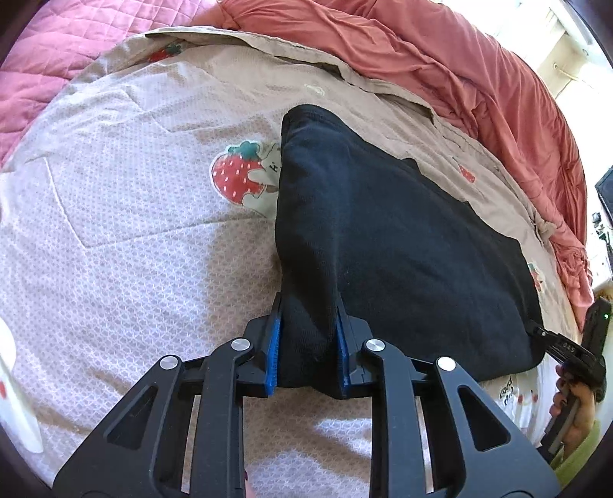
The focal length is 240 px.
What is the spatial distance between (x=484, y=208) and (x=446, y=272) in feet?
0.978

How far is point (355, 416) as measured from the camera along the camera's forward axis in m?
0.110

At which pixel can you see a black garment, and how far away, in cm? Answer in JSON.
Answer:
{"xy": [402, 245], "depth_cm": 15.4}

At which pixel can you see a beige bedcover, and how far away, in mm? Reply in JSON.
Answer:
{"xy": [134, 238], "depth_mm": 122}

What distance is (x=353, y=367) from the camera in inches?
2.79

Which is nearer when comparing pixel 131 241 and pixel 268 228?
pixel 131 241

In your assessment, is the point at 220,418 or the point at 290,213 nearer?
the point at 220,418

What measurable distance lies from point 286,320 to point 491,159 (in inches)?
25.59

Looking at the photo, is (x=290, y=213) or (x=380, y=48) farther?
(x=380, y=48)

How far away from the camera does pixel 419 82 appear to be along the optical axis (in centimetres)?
41.4

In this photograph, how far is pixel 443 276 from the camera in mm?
153

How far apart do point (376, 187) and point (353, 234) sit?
0.166 feet

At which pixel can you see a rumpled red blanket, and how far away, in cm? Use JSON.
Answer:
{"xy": [460, 77], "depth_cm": 38.7}

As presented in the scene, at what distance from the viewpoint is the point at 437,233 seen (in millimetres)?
174

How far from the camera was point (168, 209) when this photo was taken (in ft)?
0.467

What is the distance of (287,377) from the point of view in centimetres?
9.4

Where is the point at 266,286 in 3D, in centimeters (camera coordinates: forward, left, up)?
(14.1, 2.4, -2.5)

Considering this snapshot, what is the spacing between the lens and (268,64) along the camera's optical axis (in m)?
0.299

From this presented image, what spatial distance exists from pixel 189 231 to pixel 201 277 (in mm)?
33

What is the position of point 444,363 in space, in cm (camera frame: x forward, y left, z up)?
(6.2, -4.7, -4.0)
